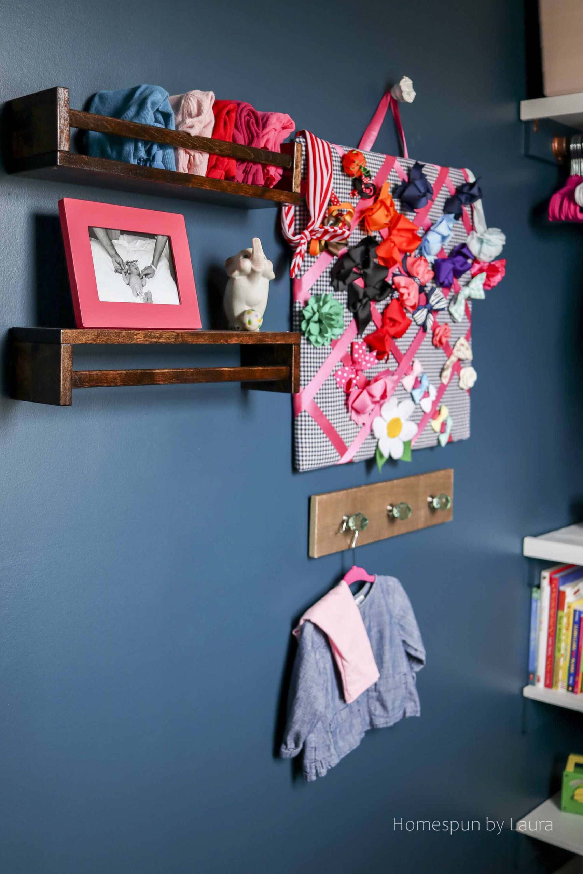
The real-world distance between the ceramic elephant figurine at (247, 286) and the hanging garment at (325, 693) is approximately 2 ft.
